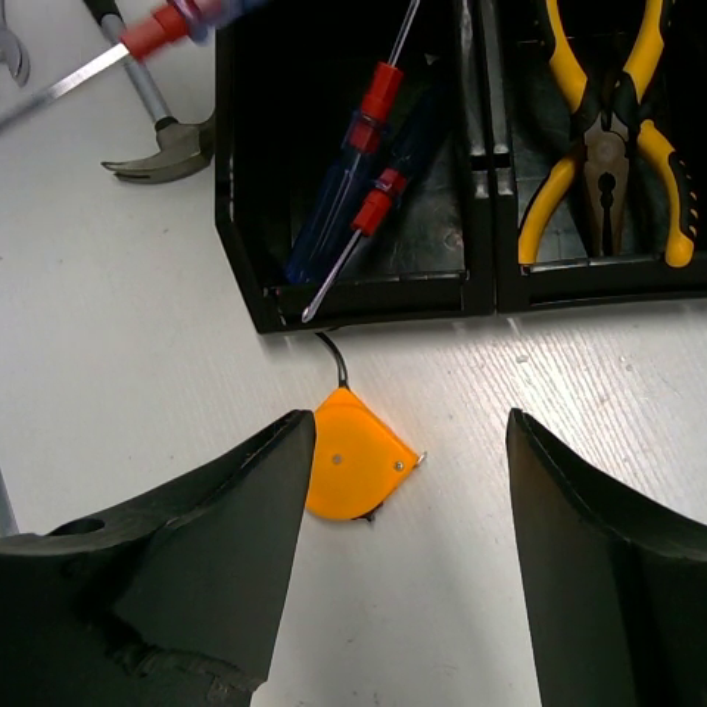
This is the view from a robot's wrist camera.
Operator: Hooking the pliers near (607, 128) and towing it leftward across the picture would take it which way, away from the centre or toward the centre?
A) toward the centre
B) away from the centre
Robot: A
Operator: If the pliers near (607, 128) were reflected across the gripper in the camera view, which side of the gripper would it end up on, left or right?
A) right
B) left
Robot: B
